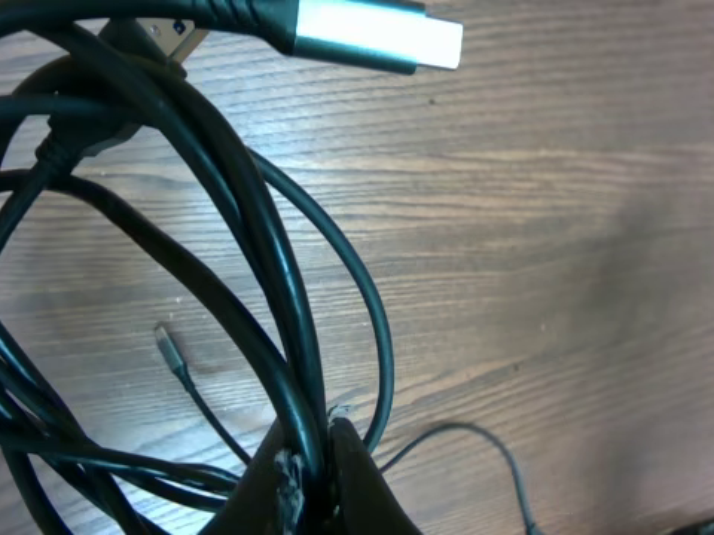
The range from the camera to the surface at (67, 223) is 10.6 in.
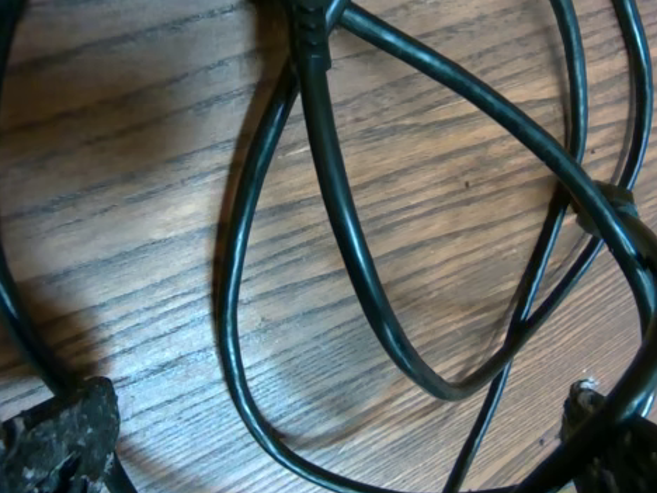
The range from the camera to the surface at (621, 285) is 7.8 in.
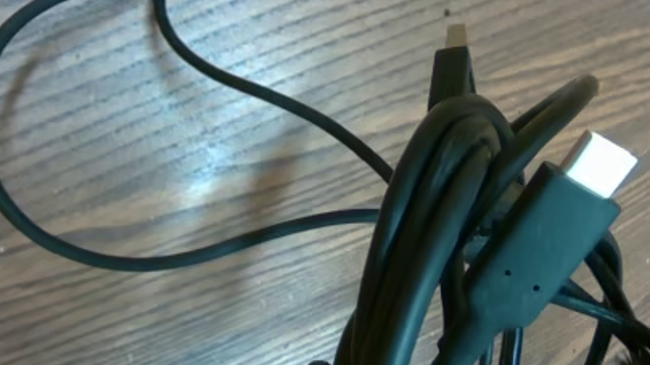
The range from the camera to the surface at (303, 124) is 9.5 in.
